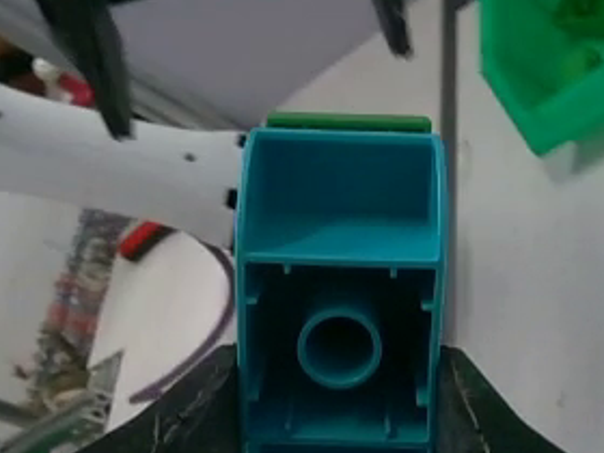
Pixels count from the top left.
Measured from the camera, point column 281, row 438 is thirteen centimetres away.
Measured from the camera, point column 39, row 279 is two hundred forty-two centimetres away.
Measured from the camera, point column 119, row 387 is ninety-six centimetres away.
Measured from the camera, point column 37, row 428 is one hundred three centimetres away.
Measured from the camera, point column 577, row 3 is fifty-seven centimetres away.
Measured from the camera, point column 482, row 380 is twelve centimetres away.
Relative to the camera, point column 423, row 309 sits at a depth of thirteen centimetres.
